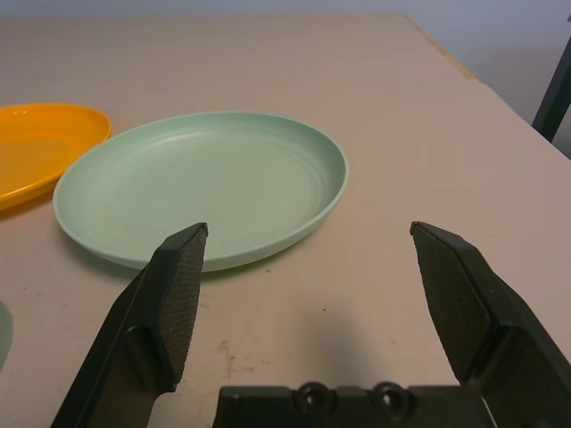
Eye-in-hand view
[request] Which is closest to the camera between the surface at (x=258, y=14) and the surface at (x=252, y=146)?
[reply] The surface at (x=252, y=146).
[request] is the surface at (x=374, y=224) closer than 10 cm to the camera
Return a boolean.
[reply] False
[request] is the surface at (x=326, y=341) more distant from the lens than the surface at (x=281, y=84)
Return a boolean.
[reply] False
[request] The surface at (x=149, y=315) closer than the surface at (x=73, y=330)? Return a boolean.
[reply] True
